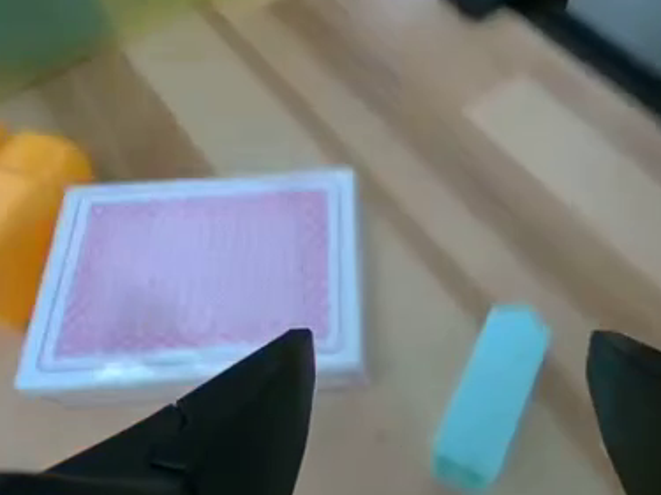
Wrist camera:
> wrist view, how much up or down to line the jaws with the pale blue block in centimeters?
2.2 down
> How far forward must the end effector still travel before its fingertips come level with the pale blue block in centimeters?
1.5
